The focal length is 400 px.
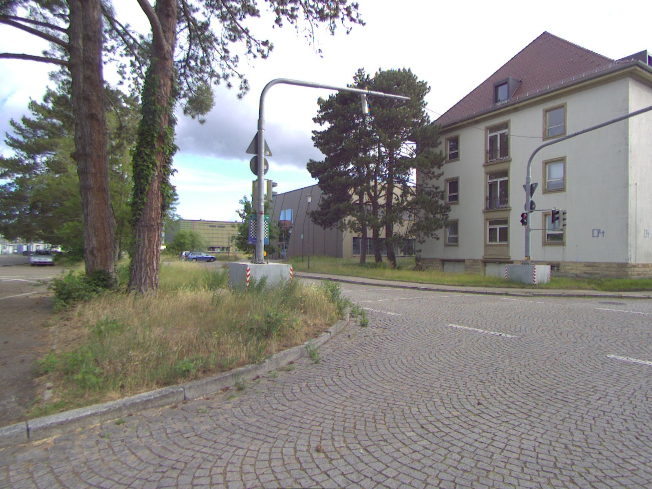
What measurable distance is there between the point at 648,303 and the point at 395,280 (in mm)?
9970

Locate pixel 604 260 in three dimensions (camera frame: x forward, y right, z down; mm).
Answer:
(25344, 16929, 922)

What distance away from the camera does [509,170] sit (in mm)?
30534

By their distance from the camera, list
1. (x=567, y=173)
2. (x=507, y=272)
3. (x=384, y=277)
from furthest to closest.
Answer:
(x=567, y=173), (x=384, y=277), (x=507, y=272)

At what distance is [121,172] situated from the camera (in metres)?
37.3

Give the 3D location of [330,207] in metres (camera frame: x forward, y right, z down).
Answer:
(31.93, 0.35, -2.82)

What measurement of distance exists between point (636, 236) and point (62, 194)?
152 feet

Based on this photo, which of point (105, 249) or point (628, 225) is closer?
point (105, 249)

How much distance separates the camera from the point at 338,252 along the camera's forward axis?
48778 millimetres

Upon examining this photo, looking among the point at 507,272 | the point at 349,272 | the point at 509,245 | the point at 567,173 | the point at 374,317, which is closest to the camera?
the point at 374,317

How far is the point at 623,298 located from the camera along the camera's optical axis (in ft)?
46.8

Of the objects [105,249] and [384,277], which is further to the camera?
[384,277]

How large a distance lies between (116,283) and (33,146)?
3728 cm

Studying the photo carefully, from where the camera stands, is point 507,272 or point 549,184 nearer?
point 507,272

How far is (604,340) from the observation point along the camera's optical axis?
7041 mm

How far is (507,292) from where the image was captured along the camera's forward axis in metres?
15.7

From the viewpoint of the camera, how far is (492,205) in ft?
104

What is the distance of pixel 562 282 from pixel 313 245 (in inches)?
1452

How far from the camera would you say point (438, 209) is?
107 ft

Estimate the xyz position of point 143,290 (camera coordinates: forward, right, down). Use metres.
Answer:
(9.04, -4.20, 1.02)

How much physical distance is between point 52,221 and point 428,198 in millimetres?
37455

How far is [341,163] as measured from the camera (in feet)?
112

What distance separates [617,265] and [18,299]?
29.1 metres
